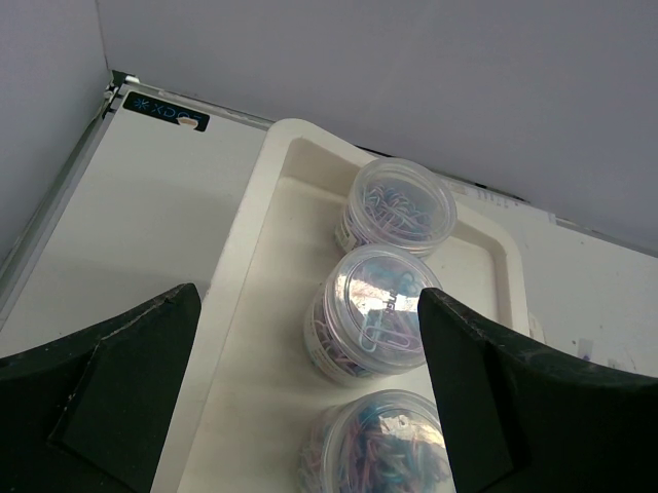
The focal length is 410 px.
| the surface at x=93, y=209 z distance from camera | 458 millimetres. |
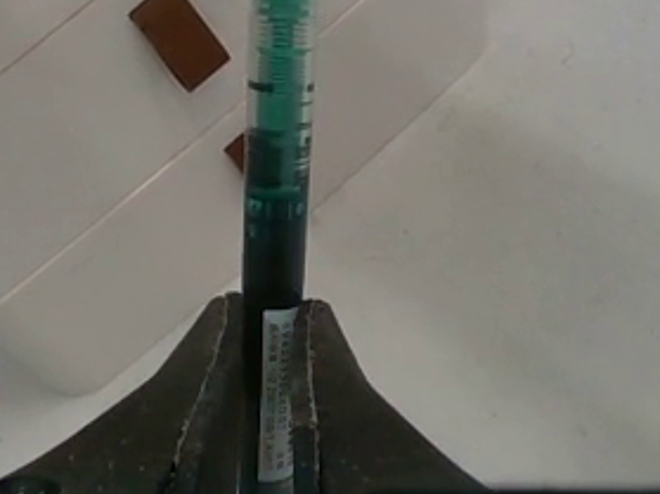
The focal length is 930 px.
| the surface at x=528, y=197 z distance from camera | 391 millimetres. |
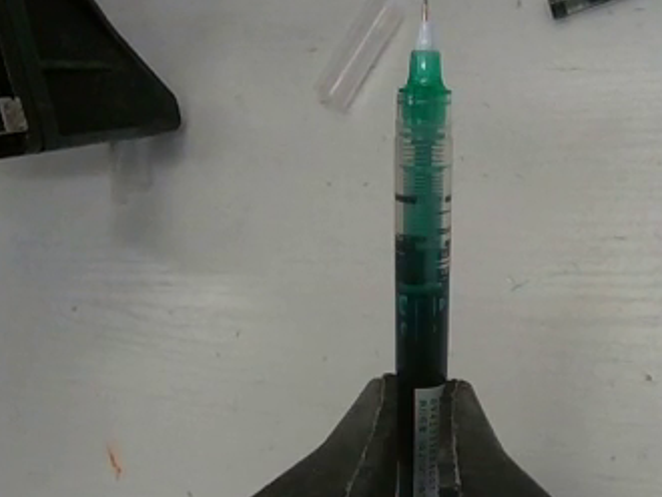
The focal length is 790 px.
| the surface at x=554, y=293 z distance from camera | 245 millimetres. |
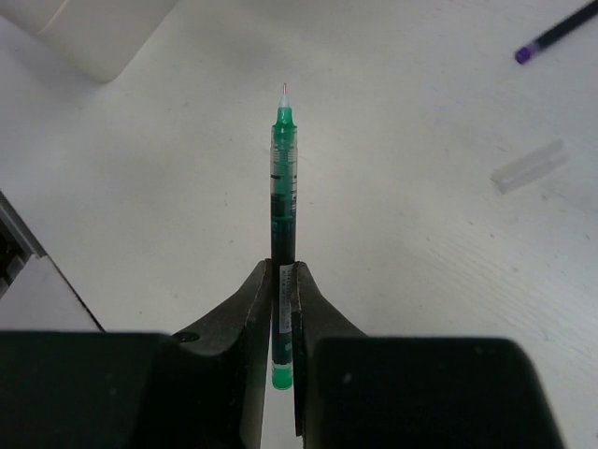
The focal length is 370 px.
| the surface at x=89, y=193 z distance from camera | 363 millimetres. |
